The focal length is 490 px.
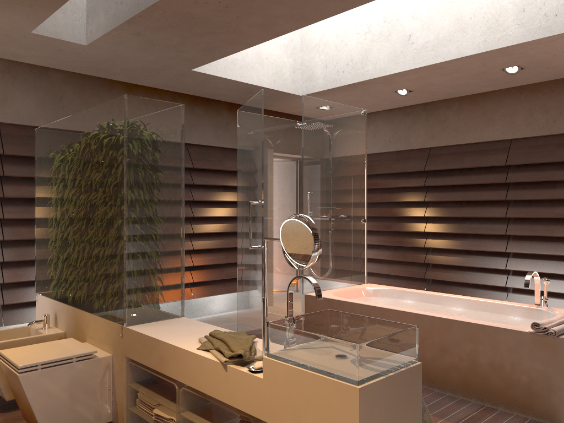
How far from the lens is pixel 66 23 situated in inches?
146

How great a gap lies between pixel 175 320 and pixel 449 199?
4.09m

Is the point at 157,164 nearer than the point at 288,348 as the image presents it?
No

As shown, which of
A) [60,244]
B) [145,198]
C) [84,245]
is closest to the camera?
[145,198]

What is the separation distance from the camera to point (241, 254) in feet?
15.2

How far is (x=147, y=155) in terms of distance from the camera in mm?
2601

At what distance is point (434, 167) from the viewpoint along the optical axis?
5921 mm

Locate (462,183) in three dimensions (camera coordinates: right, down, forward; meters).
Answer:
(2.09, -0.33, 5.65)

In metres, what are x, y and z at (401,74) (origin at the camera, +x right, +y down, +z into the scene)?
(1.12, -1.30, 4.60)

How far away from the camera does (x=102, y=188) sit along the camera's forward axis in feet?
8.94

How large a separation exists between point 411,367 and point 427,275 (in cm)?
458

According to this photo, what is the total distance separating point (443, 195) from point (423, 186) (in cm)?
34

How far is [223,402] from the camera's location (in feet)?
6.44

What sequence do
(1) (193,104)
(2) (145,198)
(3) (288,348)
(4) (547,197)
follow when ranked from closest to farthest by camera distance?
(3) (288,348) → (2) (145,198) → (4) (547,197) → (1) (193,104)

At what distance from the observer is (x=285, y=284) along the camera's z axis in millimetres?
5258

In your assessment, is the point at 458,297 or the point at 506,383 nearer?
the point at 506,383

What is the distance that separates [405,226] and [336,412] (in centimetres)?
497

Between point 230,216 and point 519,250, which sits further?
point 230,216

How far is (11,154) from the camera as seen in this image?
434cm

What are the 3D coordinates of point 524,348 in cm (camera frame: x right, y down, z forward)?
(142, 80, 287)

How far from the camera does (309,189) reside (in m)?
4.23

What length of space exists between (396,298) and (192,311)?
258 cm

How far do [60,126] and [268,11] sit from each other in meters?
1.55
